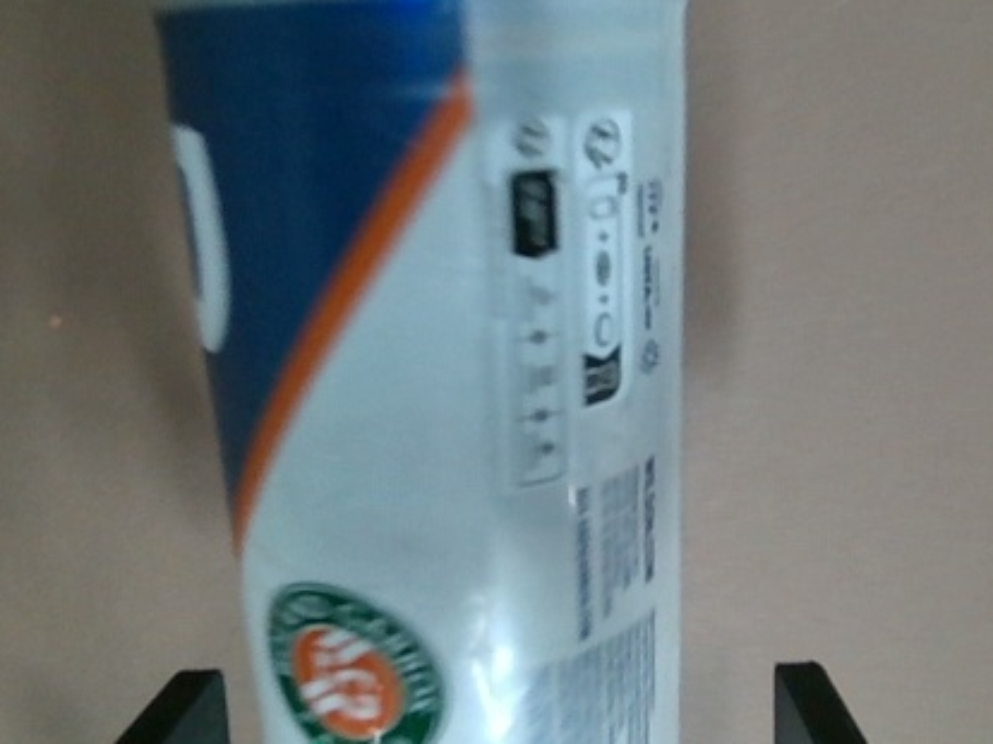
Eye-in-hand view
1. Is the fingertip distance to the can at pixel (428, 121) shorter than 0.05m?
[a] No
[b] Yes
[a] No
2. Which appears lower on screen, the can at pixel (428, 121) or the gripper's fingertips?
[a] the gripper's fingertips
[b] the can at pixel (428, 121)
[a] the gripper's fingertips
